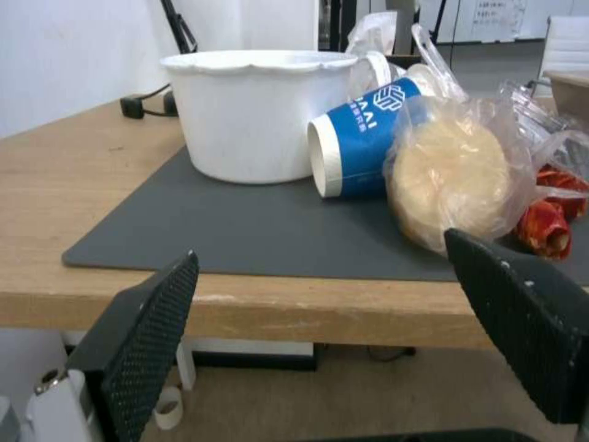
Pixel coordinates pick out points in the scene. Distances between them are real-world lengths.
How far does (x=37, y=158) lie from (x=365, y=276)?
1.455ft

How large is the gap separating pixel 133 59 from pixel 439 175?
0.80 metres

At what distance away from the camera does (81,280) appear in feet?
0.66

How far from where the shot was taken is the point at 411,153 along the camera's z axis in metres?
0.22

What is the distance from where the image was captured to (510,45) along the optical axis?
2384mm

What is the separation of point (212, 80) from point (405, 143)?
0.561 ft

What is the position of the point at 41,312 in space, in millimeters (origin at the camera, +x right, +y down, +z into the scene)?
(-164, 42, 194)

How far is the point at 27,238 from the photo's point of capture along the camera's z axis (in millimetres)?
241

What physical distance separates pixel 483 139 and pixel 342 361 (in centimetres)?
102.7

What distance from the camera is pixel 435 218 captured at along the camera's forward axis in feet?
0.66

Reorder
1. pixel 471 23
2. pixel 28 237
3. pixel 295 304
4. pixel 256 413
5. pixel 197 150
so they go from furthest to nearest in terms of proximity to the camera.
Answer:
pixel 471 23
pixel 256 413
pixel 197 150
pixel 28 237
pixel 295 304

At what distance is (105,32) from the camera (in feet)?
2.41

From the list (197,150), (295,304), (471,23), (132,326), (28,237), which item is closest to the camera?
(132,326)

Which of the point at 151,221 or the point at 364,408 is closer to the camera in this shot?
the point at 151,221

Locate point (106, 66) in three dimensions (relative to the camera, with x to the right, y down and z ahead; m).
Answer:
(-0.479, -0.305, 0.763)

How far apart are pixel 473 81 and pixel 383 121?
9.199 feet

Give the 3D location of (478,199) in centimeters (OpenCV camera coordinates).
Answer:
(11.9, -1.2, 19.2)

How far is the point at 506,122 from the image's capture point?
198 millimetres

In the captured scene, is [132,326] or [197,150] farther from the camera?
[197,150]

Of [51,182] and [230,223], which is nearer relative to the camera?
[230,223]

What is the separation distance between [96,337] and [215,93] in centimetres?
23.0

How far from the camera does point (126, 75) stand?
769 millimetres

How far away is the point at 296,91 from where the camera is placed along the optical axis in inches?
10.82
